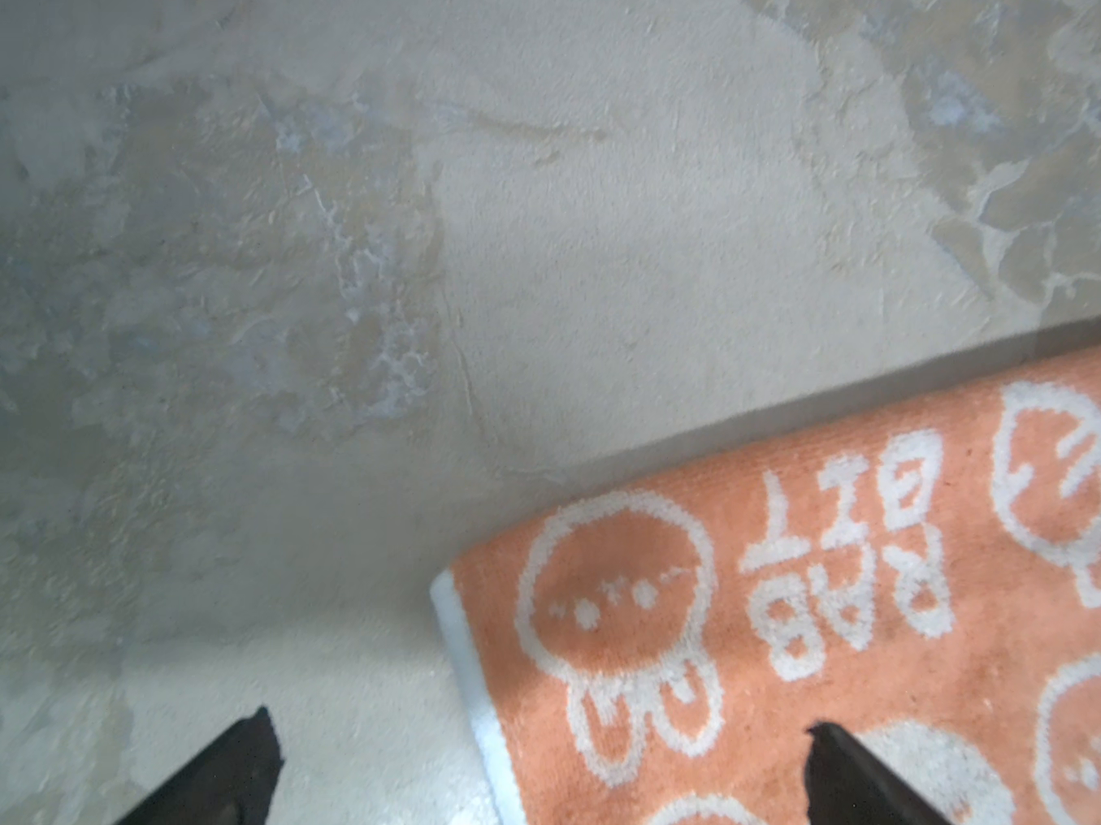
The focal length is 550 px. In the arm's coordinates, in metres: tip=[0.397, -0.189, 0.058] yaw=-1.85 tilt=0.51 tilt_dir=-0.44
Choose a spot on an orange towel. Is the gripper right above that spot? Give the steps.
Orange towel: at (1026, 573)
Going straight down, the gripper lands at: (521, 670)
Error right in the picture ≈ 0.137 m
Error up in the picture ≈ 0.019 m
Picture right, in the arm's axes = (cos(yaw), sin(yaw)) = (cos(-1.85), sin(-1.85)) = (-0.276, -0.961)
Picture up, in the arm's axes = (-sin(yaw), cos(yaw)) = (0.961, -0.276)
Move = error right × picture right + error up × picture up = 0.137 × (-0.276, -0.961) + 0.019 × (0.961, -0.276) = (-0.020, -0.137) m
Target = tip + move = (0.397, -0.189) + (-0.020, -0.137) = (0.377, -0.326) m
Distance to move = √((-0.020)² + (-0.137)²) = 0.138 m
Lined up (within 0.02 m)? 0.138 ≥ 0.02, so no
